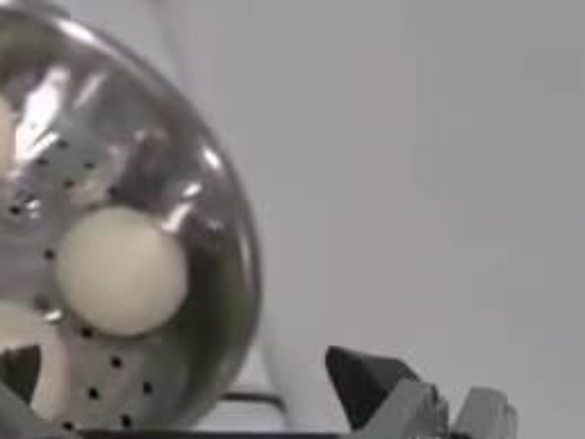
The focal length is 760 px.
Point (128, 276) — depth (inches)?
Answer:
15.6
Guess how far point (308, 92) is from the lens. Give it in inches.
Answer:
26.9
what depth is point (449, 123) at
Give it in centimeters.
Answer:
55.2
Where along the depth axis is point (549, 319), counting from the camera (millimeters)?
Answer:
474
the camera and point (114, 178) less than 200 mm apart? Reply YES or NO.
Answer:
NO
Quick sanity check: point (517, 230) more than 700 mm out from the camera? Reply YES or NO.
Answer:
NO
